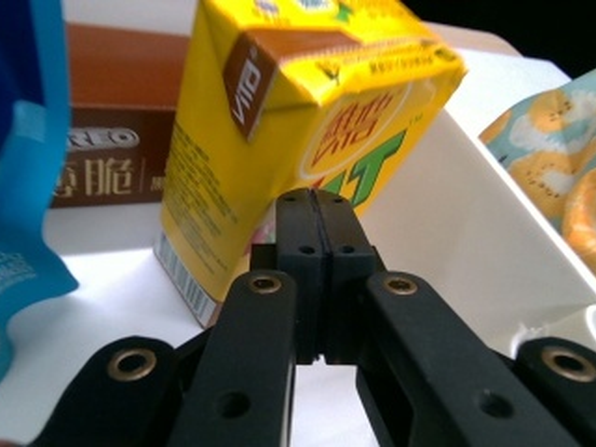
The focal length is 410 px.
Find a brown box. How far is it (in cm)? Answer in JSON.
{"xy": [125, 60], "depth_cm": 14.9}
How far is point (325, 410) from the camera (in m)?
0.149
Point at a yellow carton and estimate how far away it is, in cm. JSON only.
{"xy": [282, 118], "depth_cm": 8.8}
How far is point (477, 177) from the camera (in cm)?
14.0
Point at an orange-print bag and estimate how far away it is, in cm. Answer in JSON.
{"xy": [582, 142], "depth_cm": 16.5}
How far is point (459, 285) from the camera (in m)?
0.149
